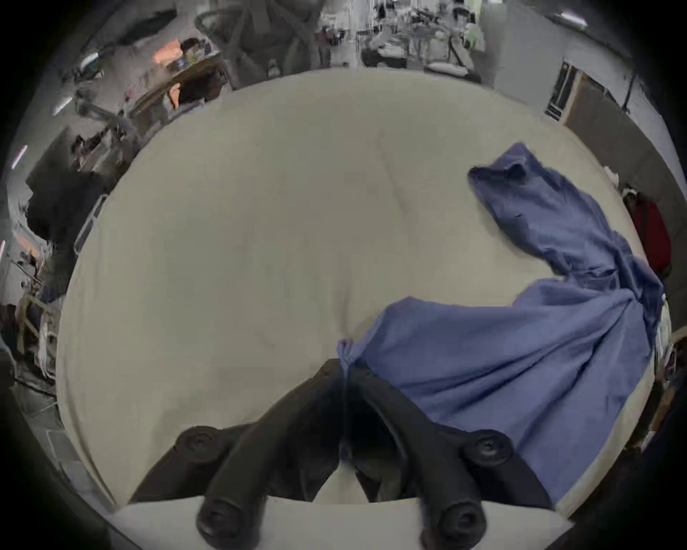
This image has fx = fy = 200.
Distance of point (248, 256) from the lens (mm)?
approximately 174 millimeters
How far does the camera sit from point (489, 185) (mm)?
approximately 176 millimeters
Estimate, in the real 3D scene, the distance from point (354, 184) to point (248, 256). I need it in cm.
approximately 12.8 centimeters
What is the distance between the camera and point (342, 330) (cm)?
approximately 14.2 centimeters
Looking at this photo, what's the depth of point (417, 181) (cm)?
approximately 19.7 centimeters
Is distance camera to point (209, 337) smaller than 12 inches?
yep
